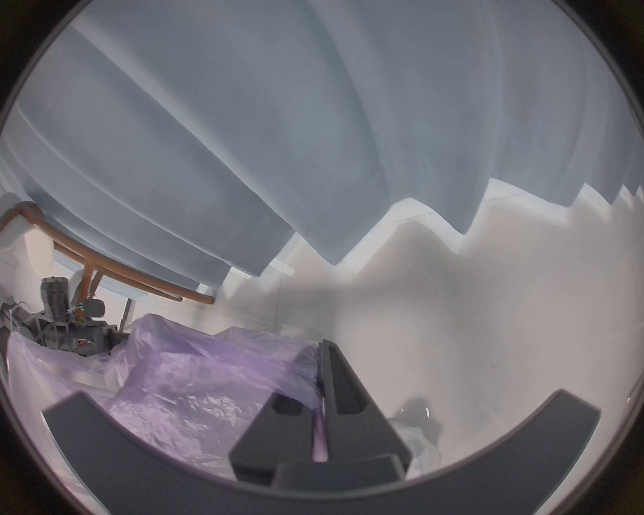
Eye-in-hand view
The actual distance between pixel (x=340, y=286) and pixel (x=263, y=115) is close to 27.0 cm.
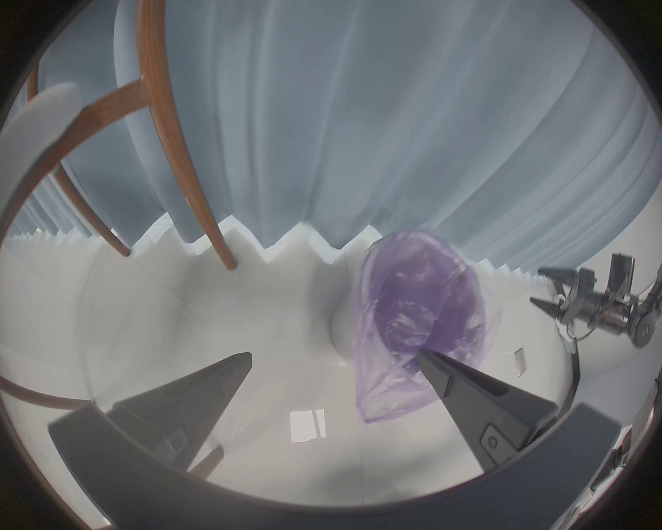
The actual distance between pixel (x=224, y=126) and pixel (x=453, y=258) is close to 43.6 cm.
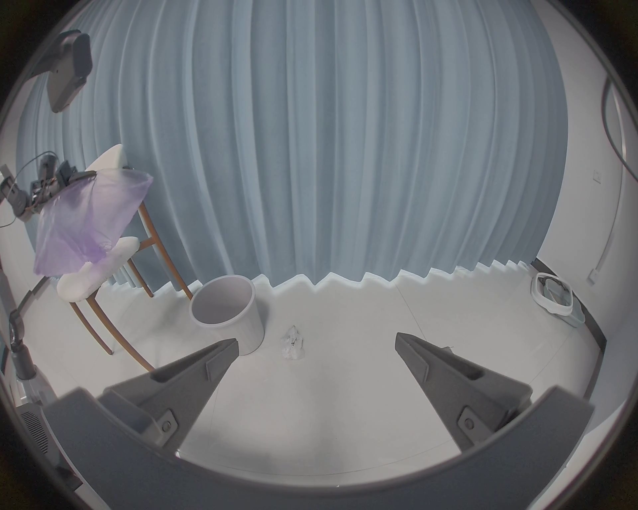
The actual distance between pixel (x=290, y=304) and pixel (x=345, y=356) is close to 34.2 cm.
